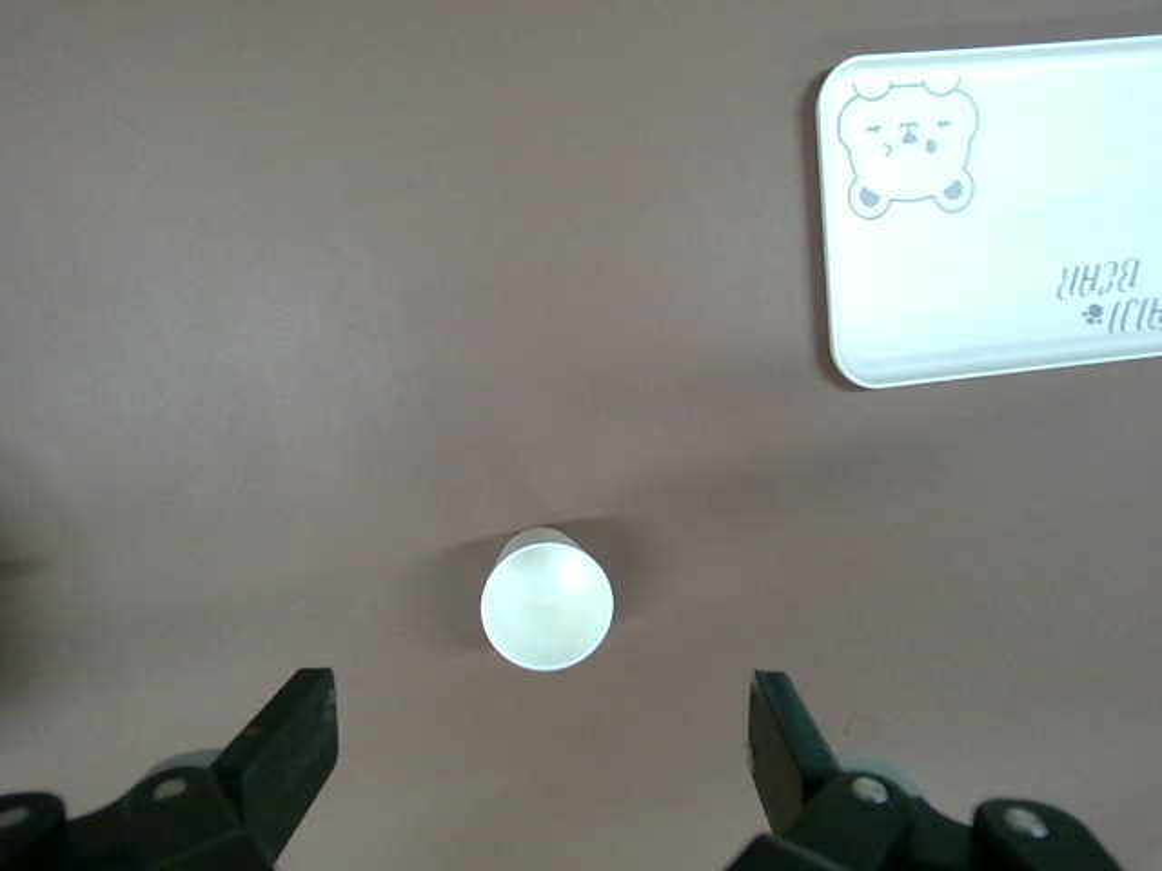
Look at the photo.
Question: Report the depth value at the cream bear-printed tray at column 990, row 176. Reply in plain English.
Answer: That's 19.3 inches.

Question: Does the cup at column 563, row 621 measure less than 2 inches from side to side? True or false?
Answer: false

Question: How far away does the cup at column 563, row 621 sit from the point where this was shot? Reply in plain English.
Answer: I'd say 16.2 inches.

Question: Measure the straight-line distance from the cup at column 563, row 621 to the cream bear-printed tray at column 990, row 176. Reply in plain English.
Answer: About 16.7 inches.

